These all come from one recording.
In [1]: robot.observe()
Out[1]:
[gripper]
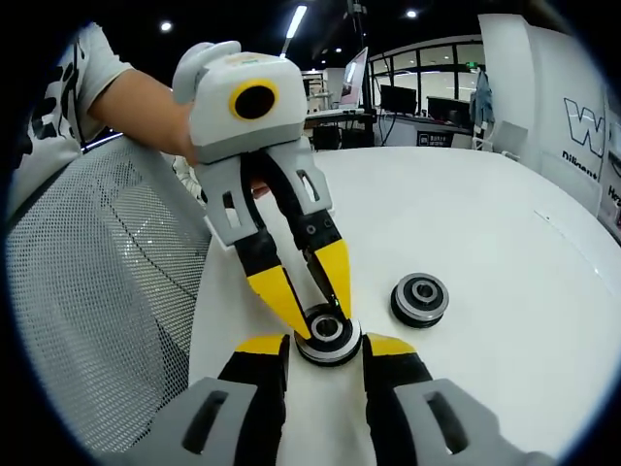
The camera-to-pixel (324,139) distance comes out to 127.9 in.
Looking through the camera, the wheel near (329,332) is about 4.6 in away.
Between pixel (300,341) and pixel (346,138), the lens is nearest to pixel (300,341).
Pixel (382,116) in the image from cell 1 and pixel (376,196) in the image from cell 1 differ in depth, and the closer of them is pixel (376,196) in the image from cell 1.
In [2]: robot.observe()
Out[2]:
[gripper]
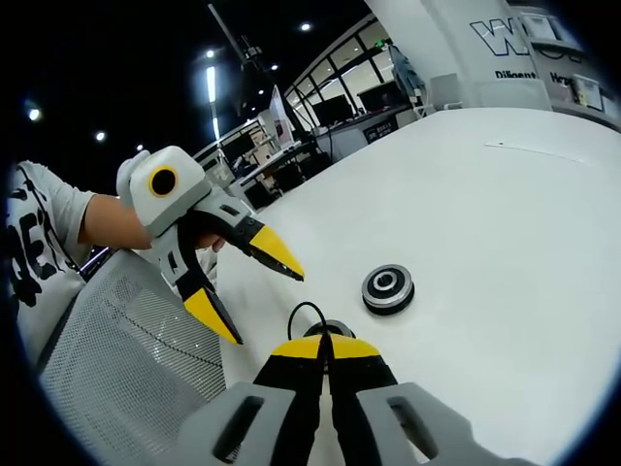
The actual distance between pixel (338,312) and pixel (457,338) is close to 4.1 in.
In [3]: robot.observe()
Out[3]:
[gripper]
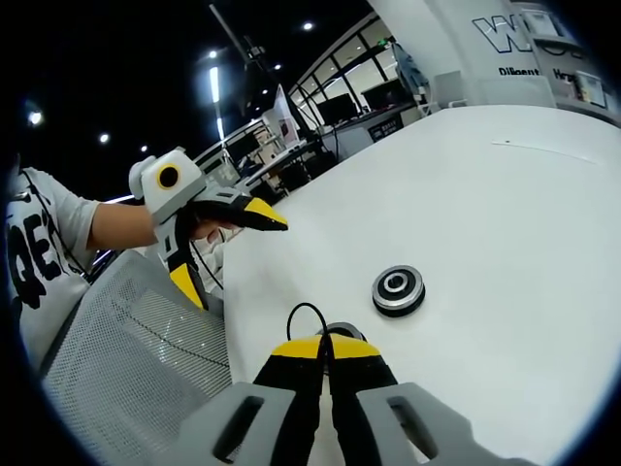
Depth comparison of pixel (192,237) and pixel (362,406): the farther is pixel (192,237).
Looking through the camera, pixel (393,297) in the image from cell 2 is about 5.5 in away.
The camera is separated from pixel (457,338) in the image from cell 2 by 4.0 in.
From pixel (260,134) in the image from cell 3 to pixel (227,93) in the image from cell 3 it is 64.3 in.
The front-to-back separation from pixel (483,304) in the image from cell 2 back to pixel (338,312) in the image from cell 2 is 2.7 in.
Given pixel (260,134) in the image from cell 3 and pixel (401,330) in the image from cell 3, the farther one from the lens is pixel (260,134) in the image from cell 3.
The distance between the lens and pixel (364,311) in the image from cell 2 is 6.4 in.
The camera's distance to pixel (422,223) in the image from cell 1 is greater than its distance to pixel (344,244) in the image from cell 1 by 4.2 in.
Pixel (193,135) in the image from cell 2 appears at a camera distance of 153.8 in.
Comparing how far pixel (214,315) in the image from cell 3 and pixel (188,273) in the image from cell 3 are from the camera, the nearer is pixel (188,273) in the image from cell 3.
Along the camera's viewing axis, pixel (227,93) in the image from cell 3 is 119.5 in out.
